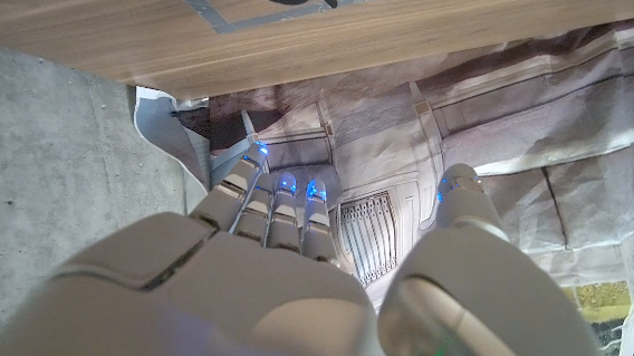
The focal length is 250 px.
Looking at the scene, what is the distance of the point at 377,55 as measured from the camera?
45.5 centimetres

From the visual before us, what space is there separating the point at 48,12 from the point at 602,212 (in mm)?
811

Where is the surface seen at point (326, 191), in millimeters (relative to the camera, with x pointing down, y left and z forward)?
(26, -19, 513)

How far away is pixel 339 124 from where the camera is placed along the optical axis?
518 mm

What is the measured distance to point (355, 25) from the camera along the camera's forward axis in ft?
1.100

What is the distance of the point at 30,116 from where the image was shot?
0.295 m

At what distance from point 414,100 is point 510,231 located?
0.306m

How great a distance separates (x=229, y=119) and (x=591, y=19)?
67.4 centimetres

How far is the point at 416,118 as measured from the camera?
1.588 feet

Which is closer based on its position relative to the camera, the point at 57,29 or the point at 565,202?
the point at 57,29

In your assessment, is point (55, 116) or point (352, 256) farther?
point (352, 256)

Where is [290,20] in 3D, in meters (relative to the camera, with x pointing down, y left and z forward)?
(-0.170, 0.031, 0.300)

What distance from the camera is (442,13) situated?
341 millimetres

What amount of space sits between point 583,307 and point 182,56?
77.7 cm

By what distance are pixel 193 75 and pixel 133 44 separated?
0.124 m

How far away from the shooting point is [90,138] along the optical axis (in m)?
0.365

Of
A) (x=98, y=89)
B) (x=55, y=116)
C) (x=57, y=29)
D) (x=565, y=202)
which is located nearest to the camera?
(x=57, y=29)

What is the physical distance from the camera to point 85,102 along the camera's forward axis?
36.3cm

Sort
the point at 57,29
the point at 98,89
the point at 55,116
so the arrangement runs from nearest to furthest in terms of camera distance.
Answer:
the point at 57,29 → the point at 55,116 → the point at 98,89

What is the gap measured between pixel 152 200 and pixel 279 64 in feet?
1.101

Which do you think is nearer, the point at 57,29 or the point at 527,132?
the point at 57,29

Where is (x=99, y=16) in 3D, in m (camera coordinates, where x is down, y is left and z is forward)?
(-0.142, 0.208, 0.241)

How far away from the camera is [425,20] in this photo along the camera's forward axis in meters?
0.353
